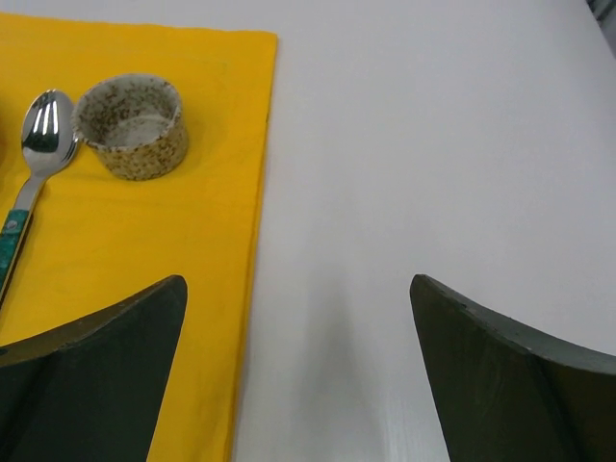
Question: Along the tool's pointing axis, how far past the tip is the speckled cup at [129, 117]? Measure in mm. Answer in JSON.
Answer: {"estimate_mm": 175}

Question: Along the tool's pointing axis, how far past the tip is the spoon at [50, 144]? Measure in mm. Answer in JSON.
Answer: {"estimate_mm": 139}

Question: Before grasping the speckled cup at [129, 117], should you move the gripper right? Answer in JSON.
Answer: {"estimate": false}

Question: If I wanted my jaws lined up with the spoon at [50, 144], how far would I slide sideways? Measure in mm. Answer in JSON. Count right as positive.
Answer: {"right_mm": -179}

